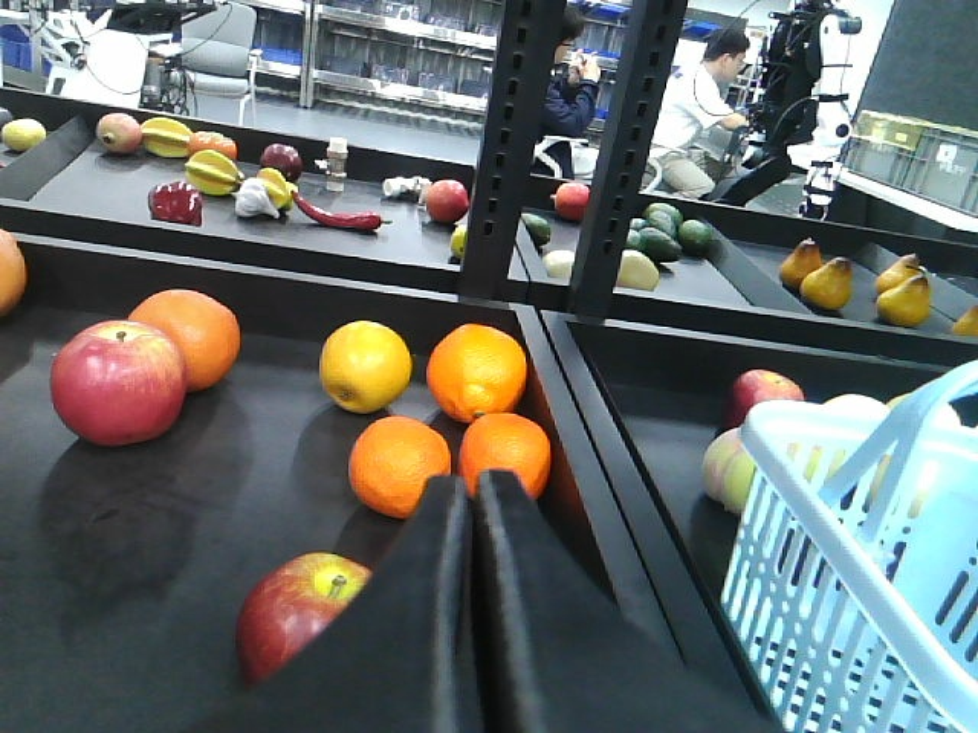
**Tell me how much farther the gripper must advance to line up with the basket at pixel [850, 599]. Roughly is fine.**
19 cm

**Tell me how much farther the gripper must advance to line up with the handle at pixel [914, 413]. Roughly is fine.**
20 cm

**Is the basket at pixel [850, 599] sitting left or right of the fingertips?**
Right

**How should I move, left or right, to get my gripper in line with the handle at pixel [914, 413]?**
Right

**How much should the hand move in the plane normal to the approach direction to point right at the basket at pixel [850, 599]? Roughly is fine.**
Right by 19 cm / down by 19 cm

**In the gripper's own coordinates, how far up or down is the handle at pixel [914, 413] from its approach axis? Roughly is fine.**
Down by 9 cm

